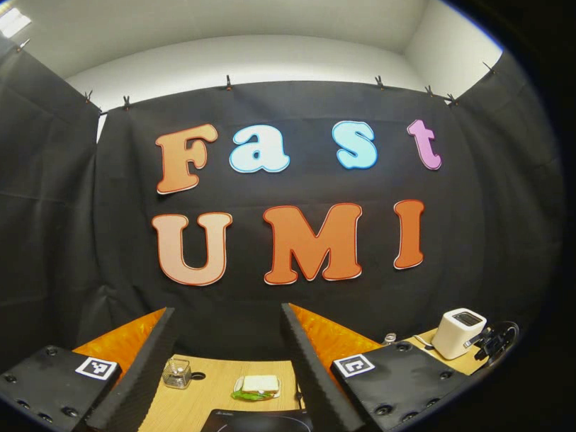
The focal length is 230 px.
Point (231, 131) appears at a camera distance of 2.3 ft.
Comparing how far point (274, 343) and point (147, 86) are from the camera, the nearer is point (274, 343).
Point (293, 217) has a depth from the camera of 2.3 ft.
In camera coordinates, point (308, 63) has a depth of 4.7 ft.
